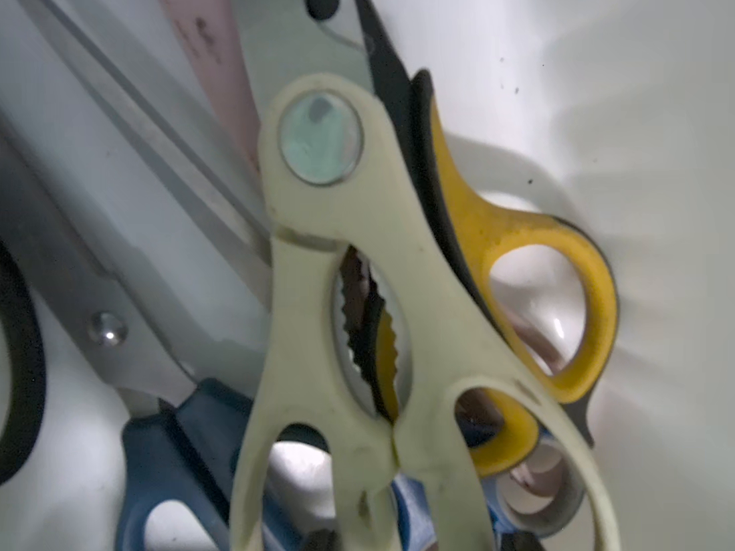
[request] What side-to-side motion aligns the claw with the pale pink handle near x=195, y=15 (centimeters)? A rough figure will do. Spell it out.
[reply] Four centimetres to the left
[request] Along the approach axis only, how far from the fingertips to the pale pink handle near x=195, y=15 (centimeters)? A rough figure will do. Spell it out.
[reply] Four centimetres
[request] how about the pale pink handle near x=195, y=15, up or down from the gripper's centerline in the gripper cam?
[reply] Up
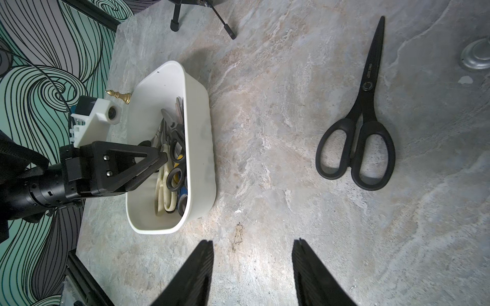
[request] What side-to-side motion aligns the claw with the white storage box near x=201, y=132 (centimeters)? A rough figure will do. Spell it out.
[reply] Seven centimetres to the left
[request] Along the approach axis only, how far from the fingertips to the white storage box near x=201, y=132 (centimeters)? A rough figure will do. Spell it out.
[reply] Eighteen centimetres
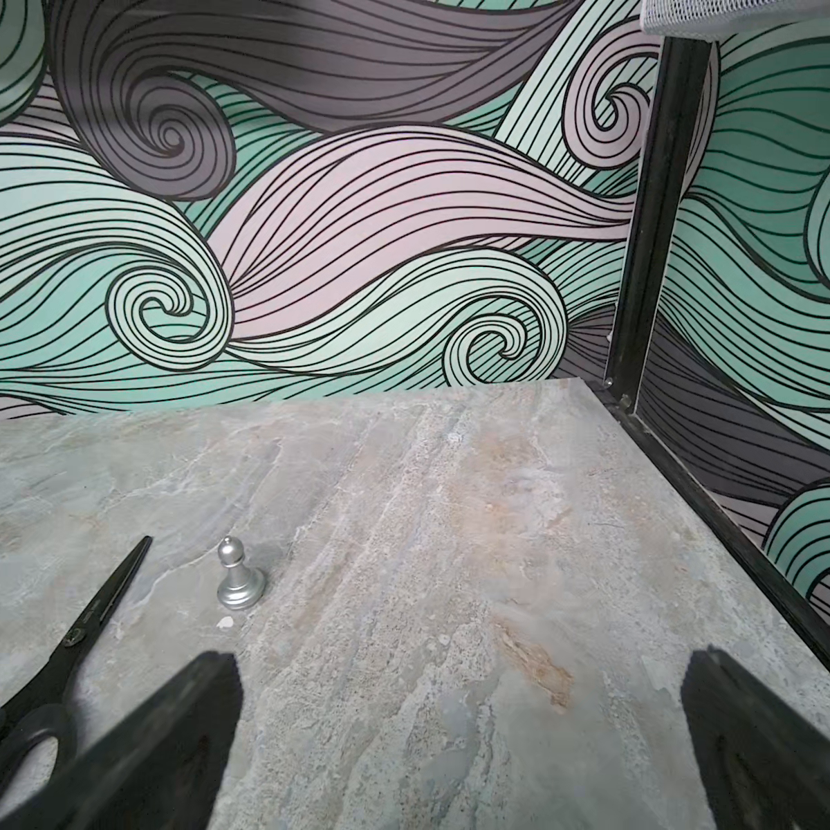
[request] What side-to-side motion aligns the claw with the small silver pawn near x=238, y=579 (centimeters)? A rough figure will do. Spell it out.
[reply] Twelve centimetres to the left
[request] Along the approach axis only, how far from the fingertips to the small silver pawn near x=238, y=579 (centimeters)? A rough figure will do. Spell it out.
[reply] Thirteen centimetres
